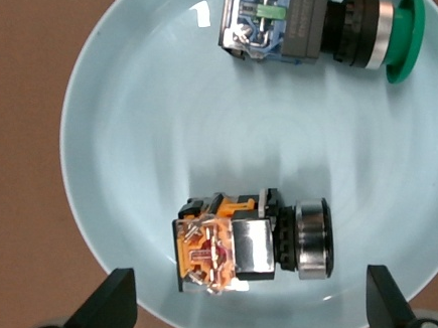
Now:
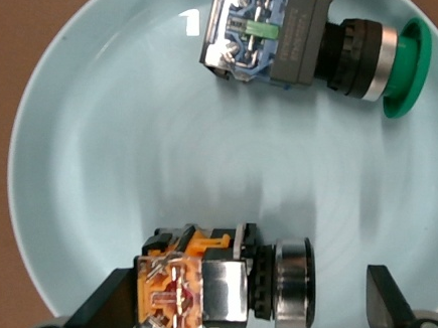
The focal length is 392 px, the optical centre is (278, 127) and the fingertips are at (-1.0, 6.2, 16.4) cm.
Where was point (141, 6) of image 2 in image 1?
[162, 0]
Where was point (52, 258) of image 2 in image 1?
[103, 228]
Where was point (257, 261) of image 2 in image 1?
[280, 219]
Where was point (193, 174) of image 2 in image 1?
[218, 148]
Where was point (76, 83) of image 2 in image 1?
[110, 73]
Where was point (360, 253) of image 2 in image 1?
[374, 210]
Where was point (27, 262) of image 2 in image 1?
[84, 234]
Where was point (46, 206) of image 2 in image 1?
[94, 184]
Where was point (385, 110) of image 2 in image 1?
[388, 76]
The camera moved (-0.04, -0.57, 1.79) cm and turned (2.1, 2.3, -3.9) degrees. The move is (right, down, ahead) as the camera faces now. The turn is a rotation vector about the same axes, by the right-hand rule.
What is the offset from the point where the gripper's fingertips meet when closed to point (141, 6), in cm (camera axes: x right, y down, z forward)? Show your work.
Same point in image 1: (162, 0)
Lens distortion: small
With the camera's turn undone = (162, 0) rotated by (-2.1, -2.3, 3.9) degrees = (155, 6)
Parallax in x = 155 − 141 = 14 px
Pixels from centre = 155 − 278 = -123 px
Depth = (focal length × move right − pixels from centre × move ahead) / parallax = (392 × (-0.04) − (-123) × 1.79) / 14 = (-15.68 − (-220.17)) / 14 = 204.49 / 14 = 14.6 cm
Right of the camera = (x − centre x) × depth / focal length = (141 − 278) × 14.6 / 392 = -5.1 cm
Down from the camera = (y − centre y) × depth / focal length = (6 − 127) × 14.6 / 392 = -4.5 cm
From the fingertips = (right, down, depth) − fingertips = (-5.1, -4.5, 14.6) − (-1.0, 6.2, 16.4) = (-4.1, -10.7, -1.8) cm
Would the fingertips close on that exact spot? no
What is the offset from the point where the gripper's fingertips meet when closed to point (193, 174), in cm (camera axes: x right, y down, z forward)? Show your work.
Same point in image 1: (218, 148)
Lens distortion: small
With the camera's turn undone = (218, 148) rotated by (-2.1, -2.3, 3.9) degrees = (200, 158)
Parallax in y = 158 − 174 = -16 px
Pixels from centre = 158 − 127 = 31 px
Depth = (focal length × move down − pixels from centre × move ahead) / parallax = (392 × (-0.57) − 31 × 1.79) / (-16) = (-223.44 − 55.49) / (-16) = -278.93 / (-16) = 17.4 cm
Right of the camera = (x − centre x) × depth / focal length = (193 − 278) × 17.4 / 392 = -3.8 cm
Down from the camera = (y − centre y) × depth / focal length = (174 − 127) × 17.4 / 392 = 2.1 cm
From the fingertips = (right, down, depth) − fingertips = (-3.8, 2.1, 17.4) − (-1.0, 6.2, 16.4) = (-2.8, -4.1, 1.0) cm
Would the fingertips close on that exact spot? no
